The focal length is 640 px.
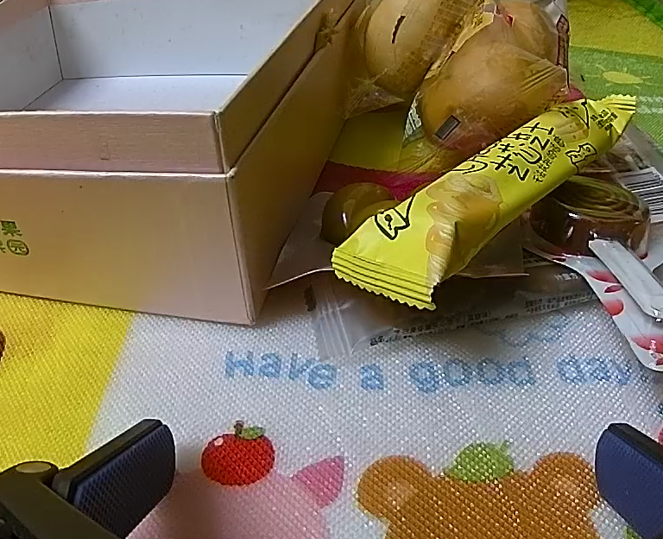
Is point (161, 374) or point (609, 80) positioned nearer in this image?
point (161, 374)

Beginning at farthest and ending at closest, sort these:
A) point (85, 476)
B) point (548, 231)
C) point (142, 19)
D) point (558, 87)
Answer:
point (142, 19) → point (558, 87) → point (548, 231) → point (85, 476)

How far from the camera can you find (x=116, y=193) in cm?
17.0

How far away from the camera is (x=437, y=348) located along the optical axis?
18.2 centimetres

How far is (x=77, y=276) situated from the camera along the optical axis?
0.638 ft

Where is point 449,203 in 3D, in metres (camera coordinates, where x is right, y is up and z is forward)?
(0.030, 0.017, 0.162)

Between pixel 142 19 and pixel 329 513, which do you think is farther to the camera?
pixel 142 19

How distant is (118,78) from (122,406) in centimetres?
24.0

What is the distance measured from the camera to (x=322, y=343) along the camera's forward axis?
0.612 ft

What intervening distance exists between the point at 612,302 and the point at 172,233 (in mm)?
124

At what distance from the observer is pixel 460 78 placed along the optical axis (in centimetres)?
22.9

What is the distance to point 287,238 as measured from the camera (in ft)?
0.710

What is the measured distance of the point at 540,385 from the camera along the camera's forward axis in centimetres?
16.8

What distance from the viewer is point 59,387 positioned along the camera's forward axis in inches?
6.93

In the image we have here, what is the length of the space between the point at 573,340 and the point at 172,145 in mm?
126

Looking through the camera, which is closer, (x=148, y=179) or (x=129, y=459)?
(x=129, y=459)

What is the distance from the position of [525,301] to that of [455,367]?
1.39 inches

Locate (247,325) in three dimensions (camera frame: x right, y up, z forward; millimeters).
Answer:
(-25, -17, 193)

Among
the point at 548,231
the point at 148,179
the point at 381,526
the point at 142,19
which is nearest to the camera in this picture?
the point at 381,526

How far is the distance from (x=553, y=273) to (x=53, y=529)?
162 millimetres

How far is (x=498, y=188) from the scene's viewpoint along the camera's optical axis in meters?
0.172

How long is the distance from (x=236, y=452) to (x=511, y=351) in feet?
0.269

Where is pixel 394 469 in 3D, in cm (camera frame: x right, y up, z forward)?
(1.5, -4.8, 15.1)
